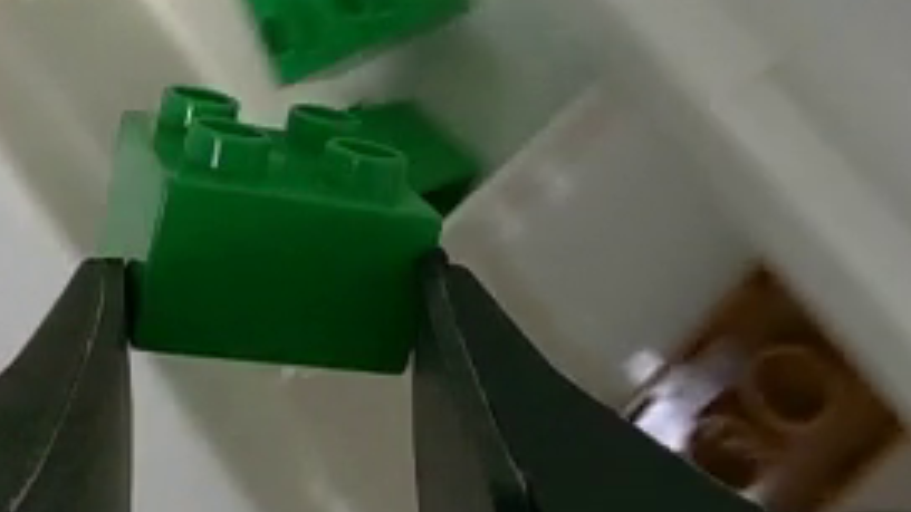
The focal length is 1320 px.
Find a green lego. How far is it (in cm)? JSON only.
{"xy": [276, 235], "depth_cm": 13.9}
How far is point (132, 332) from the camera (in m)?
0.141
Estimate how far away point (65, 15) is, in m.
0.247
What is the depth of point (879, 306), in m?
0.161
